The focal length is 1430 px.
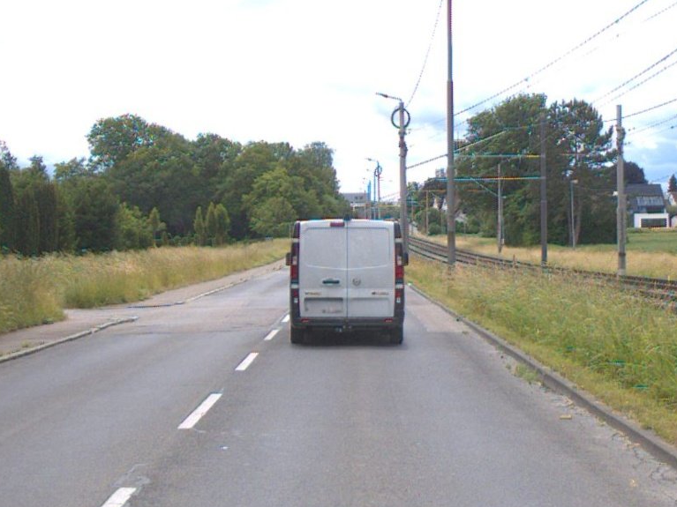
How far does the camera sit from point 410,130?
7469cm

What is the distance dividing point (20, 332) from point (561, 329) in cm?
1316

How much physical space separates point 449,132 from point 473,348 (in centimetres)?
1898

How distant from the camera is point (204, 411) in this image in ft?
45.1

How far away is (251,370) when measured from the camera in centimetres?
1825

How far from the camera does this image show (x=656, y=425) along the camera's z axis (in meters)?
11.5

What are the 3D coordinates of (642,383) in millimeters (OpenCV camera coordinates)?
(3041, 1245, 14169)

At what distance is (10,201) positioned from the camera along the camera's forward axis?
65.5 metres

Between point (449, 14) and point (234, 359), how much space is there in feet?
74.1

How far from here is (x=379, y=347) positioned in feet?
73.7

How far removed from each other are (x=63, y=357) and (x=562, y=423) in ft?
37.0

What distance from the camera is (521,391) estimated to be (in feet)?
50.9

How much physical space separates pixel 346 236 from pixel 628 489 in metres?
13.0

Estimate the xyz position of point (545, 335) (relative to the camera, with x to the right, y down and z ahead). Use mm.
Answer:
(3184, 1201, 21863)

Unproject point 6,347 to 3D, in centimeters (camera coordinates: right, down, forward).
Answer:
(-572, 155, 2481)

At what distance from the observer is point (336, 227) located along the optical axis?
2199 cm

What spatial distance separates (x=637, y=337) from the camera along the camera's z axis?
47.8ft
